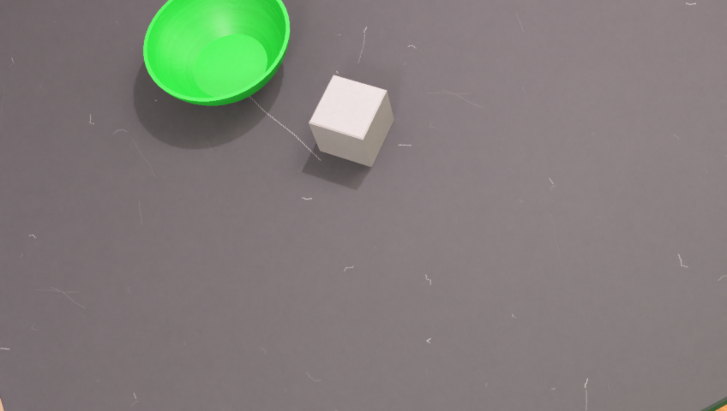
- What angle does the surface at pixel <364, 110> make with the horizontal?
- 0 deg
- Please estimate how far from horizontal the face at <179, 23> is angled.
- 58 deg
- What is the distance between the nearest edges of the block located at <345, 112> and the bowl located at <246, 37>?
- 52 mm
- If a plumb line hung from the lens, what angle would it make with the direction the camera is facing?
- 27 deg
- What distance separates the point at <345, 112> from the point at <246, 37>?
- 170 mm
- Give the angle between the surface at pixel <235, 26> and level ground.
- 47 deg
